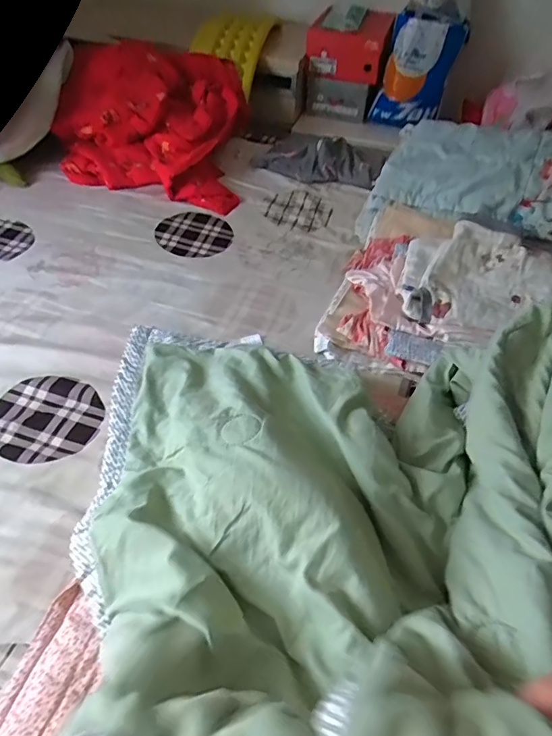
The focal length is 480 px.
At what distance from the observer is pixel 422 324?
903mm

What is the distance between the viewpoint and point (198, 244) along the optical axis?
1.152 metres

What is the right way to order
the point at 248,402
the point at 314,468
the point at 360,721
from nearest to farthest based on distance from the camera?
the point at 360,721 < the point at 314,468 < the point at 248,402

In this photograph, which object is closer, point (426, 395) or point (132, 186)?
point (426, 395)

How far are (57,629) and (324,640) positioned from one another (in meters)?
0.346

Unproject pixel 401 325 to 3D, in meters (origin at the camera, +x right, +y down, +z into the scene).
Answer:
(0.242, -0.081, 0.913)

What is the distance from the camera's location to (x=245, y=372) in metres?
0.789

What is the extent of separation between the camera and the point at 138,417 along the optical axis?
786mm

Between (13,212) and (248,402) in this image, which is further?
(13,212)

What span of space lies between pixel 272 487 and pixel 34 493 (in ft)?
1.285

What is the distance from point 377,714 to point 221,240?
41.22 inches

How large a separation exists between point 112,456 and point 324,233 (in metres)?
0.767

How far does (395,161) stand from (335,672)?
1062mm

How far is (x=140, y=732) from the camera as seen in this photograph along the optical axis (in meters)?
0.317

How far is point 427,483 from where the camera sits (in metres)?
0.641

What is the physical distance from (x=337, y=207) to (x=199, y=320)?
0.534 m

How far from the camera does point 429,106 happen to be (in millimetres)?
1662

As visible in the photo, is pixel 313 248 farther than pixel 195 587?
Yes

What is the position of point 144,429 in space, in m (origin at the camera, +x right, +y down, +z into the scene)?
(-0.214, 0.100, 0.772)

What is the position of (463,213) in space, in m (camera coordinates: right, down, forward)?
(0.427, -0.350, 1.079)

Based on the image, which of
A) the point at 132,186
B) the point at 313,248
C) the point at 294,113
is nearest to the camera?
the point at 313,248

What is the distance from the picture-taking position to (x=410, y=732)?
26.7 cm

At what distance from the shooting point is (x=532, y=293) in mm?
934
